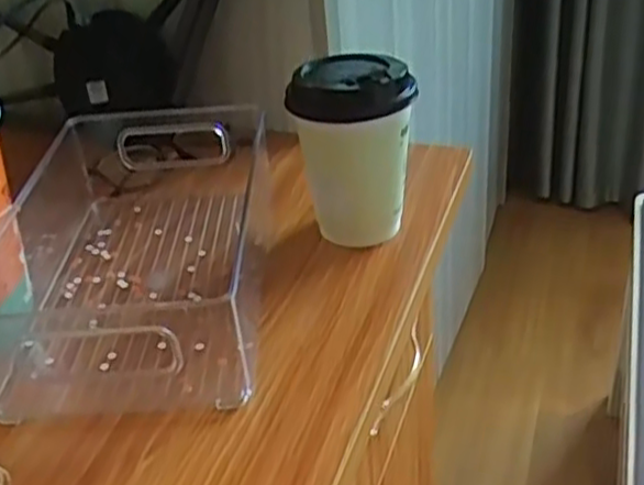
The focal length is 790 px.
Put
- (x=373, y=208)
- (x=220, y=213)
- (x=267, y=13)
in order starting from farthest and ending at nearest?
(x=267, y=13) → (x=220, y=213) → (x=373, y=208)

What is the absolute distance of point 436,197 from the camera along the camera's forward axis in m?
0.61

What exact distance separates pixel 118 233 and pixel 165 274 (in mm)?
74

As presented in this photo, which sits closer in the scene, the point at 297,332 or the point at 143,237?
the point at 297,332

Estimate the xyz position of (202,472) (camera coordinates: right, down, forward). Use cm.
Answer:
(-6.1, 11.8, 40.2)

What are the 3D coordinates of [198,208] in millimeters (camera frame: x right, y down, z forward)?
(-96, -26, 620)

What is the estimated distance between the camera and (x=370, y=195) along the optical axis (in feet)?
1.76

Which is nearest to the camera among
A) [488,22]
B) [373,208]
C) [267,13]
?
[373,208]

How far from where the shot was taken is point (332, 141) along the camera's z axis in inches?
19.83

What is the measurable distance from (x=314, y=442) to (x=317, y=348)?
8.4cm

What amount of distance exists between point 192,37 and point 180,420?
0.39 m

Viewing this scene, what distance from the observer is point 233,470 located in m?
0.40

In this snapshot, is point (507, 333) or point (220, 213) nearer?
point (220, 213)

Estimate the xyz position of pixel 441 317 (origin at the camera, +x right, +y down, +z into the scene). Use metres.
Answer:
(0.221, 0.139, 1.448)

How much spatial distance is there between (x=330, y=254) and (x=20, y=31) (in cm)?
39.5

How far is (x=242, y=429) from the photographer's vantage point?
0.42 meters

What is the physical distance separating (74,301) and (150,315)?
0.06 meters

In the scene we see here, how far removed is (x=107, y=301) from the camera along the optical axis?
20.53 inches

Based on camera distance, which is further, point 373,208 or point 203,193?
point 203,193

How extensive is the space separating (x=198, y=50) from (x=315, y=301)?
0.29 metres

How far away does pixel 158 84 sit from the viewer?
2.349 ft

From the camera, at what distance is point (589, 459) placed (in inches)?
56.35

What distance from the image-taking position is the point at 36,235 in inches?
23.15
